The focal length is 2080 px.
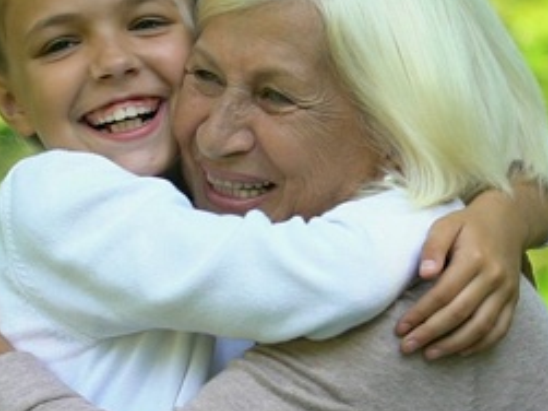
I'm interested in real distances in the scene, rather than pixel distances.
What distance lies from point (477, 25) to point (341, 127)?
0.22 metres

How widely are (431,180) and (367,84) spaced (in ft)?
0.48

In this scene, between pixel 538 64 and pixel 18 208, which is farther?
pixel 538 64

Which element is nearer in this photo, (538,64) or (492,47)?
(492,47)

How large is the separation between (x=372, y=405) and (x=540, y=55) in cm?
1431

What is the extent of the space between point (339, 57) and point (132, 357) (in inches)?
18.3

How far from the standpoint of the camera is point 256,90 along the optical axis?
2.73 metres

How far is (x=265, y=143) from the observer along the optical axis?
2703 millimetres

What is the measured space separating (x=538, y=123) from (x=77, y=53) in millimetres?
654

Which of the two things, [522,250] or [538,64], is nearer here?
[522,250]

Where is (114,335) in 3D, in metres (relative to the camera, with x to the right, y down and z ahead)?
(-0.20, 0.16, 2.64)

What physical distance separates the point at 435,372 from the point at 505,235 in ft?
0.80

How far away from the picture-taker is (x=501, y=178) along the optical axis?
8.96 feet

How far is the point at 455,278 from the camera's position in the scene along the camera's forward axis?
251 cm

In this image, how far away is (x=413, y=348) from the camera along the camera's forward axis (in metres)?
2.48

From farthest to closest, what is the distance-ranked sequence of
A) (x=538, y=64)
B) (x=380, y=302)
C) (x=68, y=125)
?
(x=538, y=64) → (x=68, y=125) → (x=380, y=302)

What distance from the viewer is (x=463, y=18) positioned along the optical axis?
2.69 metres

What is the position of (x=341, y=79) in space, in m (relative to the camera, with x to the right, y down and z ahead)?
(0.09, -0.16, 2.67)

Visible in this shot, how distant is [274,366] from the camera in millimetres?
2508

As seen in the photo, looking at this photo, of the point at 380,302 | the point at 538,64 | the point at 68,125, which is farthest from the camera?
the point at 538,64

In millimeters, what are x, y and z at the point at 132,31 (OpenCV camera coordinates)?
(-199, -244, 2936)

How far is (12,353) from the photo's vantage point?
2655 mm

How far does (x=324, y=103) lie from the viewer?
2.68m
